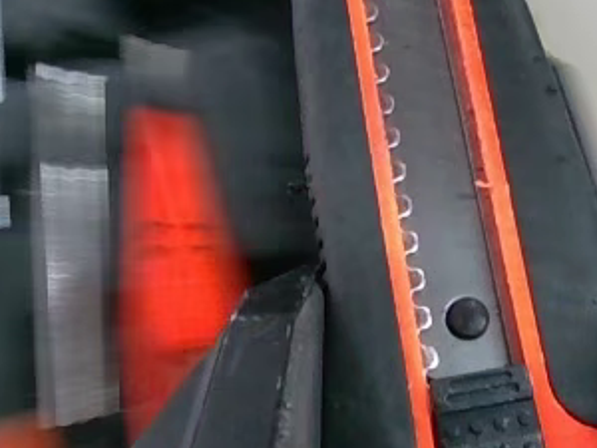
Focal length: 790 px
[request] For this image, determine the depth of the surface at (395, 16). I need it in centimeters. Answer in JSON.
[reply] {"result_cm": 12}
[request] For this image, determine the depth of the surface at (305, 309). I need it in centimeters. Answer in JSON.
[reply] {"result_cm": 9}
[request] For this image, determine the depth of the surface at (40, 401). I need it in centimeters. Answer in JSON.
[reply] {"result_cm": 15}
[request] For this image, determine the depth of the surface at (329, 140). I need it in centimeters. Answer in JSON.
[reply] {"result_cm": 11}
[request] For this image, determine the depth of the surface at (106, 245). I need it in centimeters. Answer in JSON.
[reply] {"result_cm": 16}
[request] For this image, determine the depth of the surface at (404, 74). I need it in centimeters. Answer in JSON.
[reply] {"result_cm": 11}
